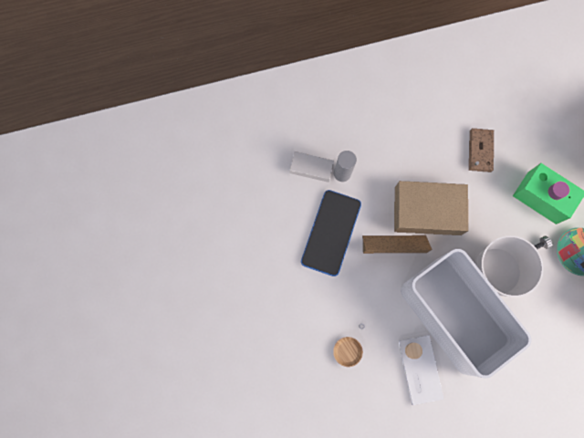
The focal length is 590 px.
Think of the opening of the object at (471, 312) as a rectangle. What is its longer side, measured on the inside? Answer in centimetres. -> 19
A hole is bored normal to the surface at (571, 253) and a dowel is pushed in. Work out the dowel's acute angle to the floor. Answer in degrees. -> 90
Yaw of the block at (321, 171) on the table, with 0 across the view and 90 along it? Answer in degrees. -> 13
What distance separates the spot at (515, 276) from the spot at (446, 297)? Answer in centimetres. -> 14
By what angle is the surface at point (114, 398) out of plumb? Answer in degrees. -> 90
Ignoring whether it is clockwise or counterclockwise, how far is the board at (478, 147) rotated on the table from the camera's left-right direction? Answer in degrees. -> 85
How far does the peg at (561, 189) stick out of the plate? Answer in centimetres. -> 2
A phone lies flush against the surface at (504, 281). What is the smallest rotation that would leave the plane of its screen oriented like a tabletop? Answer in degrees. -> 0
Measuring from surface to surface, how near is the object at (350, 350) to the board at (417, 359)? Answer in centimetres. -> 7
